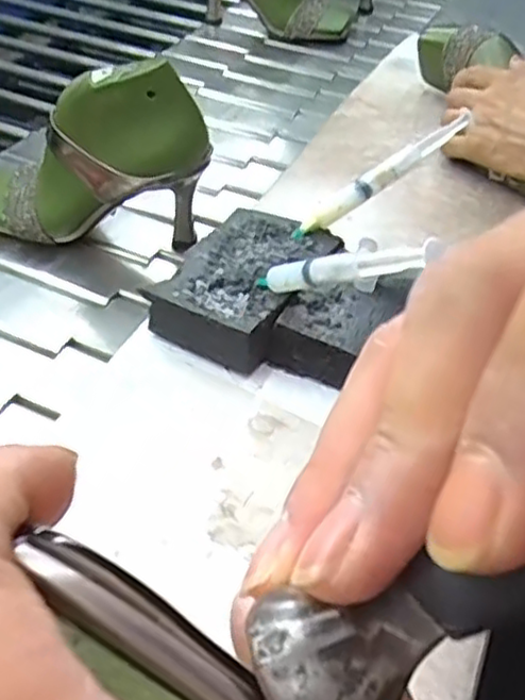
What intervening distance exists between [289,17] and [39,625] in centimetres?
102.8

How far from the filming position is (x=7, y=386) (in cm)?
50.8

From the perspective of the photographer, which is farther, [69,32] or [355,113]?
[69,32]

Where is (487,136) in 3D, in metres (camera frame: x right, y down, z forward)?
(0.190, -0.181, 0.624)

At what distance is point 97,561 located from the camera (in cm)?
11.2

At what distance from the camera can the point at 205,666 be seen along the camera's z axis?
110mm

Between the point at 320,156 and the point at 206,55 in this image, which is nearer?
the point at 320,156

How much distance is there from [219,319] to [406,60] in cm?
53.5

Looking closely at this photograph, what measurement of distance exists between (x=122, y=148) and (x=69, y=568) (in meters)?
0.492

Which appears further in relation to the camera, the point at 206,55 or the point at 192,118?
the point at 206,55

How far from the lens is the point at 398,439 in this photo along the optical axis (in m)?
0.112

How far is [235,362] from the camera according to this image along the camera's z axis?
0.442m

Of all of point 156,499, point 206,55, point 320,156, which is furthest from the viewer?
point 206,55

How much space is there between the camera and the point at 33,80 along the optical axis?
87.8 centimetres

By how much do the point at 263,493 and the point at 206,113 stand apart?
0.603 metres

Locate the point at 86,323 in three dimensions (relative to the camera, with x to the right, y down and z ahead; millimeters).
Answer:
(-134, -20, 553)

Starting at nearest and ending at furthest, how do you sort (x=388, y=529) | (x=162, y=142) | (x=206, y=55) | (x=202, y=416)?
(x=388, y=529) → (x=202, y=416) → (x=162, y=142) → (x=206, y=55)

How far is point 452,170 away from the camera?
65.9cm

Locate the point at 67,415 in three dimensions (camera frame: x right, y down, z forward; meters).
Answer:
(-0.130, 0.044, 0.486)

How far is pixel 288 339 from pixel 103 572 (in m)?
0.332

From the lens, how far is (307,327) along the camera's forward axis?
439 millimetres

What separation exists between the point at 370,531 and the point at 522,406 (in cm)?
3.0

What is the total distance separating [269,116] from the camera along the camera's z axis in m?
0.858
